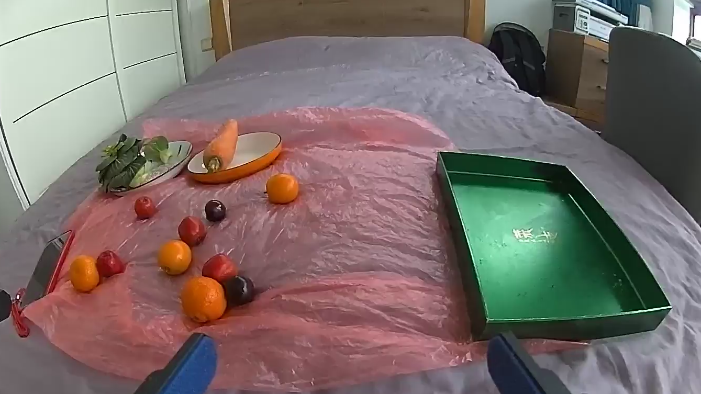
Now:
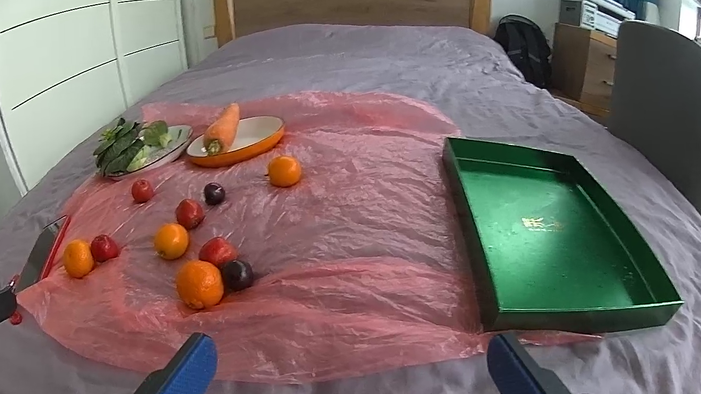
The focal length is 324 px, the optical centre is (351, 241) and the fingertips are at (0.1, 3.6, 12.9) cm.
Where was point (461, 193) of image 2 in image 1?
[453, 207]
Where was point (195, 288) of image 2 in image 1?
[199, 303]
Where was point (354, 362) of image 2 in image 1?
[349, 371]
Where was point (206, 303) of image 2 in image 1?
[210, 317]
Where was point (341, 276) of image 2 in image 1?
[337, 290]
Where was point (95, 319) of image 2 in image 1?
[103, 333]
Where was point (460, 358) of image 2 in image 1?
[449, 367]
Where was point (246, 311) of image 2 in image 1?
[248, 324]
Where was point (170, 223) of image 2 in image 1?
[173, 239]
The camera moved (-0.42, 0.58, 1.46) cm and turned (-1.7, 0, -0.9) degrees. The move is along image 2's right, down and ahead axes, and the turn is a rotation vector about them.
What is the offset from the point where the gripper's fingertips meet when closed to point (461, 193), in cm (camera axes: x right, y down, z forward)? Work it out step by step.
Match in image 1: (453, 207)
Lens distortion: small
Corrected for the turn = (453, 207) rotated by (1.7, 0, 0.9) degrees = (454, 199)
Parallax in x = 454 - 461 = -7 px, too small to triangulate
Estimated depth: about 32.2 cm
Right of the camera: about 11.5 cm
Down from the camera: about -5.0 cm
From the fingertips = (right, down, depth) - fingertips = (11.5, -5.0, 32.2) - (0.1, 3.6, 12.9) = (11.4, -8.6, 19.3) cm
Between the fingers? no
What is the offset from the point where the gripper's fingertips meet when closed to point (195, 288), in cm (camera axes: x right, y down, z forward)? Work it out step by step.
Match in image 1: (199, 303)
Lens distortion: too large to triangulate
Estimated depth: about 24.4 cm
Right of the camera: about -12.9 cm
Down from the camera: about 3.9 cm
From the fingertips = (right, down, depth) - fingertips = (-12.9, 3.9, 24.4) - (0.1, 3.6, 12.9) = (-13.0, 0.3, 11.5) cm
Between the fingers? no
